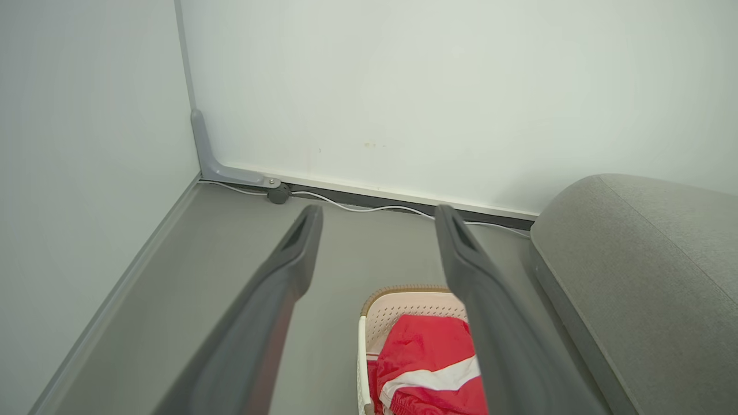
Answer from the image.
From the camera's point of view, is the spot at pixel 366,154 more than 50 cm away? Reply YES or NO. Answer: YES
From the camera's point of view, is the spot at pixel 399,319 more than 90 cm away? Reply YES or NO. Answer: NO
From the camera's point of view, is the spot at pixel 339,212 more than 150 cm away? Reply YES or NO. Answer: NO
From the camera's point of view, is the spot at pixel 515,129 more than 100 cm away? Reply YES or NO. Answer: NO
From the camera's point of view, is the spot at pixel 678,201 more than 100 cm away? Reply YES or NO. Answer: NO
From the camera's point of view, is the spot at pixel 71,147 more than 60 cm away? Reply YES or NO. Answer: NO
